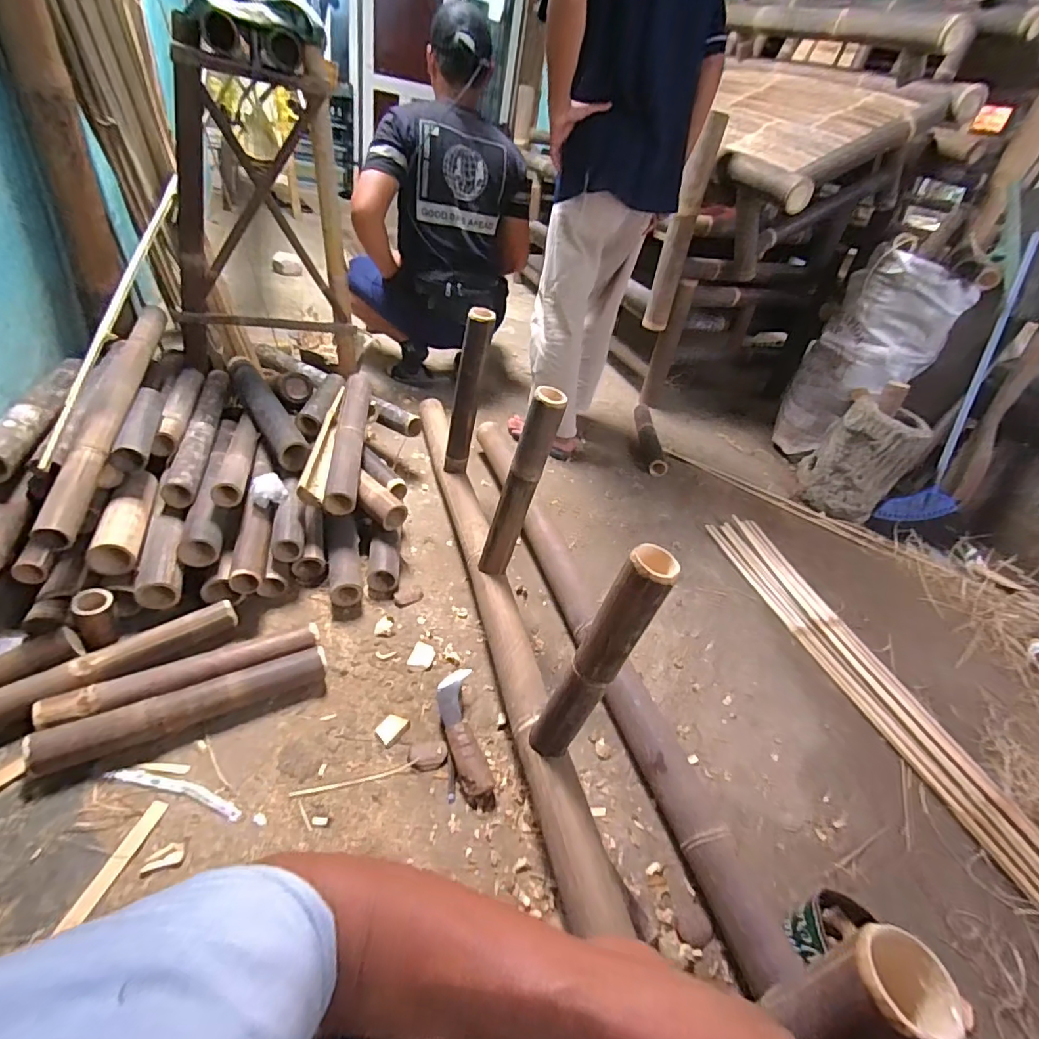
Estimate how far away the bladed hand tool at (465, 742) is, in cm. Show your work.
Edges: (454, 671), (483, 812)
Actual size across the line of sight ~ 24.8 cm
Apparent size = sqrt((483 - 454)**2 + (812 - 671)**2) = 144 px
Focal length ~ 520 px
Depth = focal length * actual size / apparent size = 520 * 24.8 / 144 = 89.6 cm
